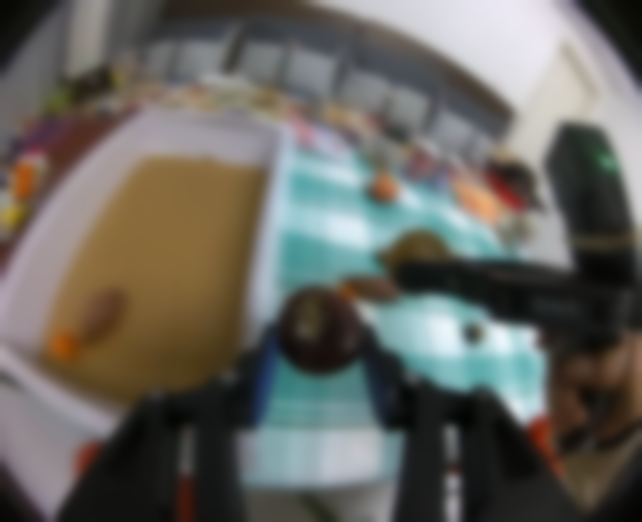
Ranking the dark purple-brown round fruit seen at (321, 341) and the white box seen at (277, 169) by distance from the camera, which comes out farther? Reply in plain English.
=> I'd go with the white box.
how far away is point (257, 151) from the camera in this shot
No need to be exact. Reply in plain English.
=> Approximately 43cm.
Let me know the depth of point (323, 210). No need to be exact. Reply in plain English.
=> 44cm.
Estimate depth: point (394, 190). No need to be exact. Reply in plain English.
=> Close to 49cm.
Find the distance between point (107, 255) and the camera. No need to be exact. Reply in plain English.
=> It's roughly 26cm from the lens.
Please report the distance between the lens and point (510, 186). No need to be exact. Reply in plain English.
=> Close to 114cm.
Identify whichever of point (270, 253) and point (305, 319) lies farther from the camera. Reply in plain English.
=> Point (270, 253), it's more distant.
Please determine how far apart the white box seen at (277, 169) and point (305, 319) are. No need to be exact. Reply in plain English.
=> Estimated: 26cm.
